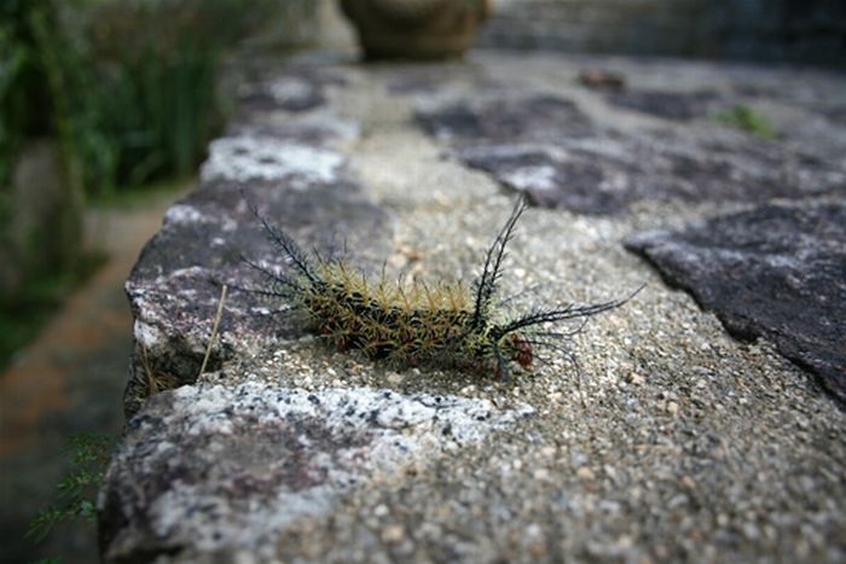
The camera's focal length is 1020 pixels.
**Length of the caterpillar body segment at (417, 310)?**
My estimate is 3 inches.

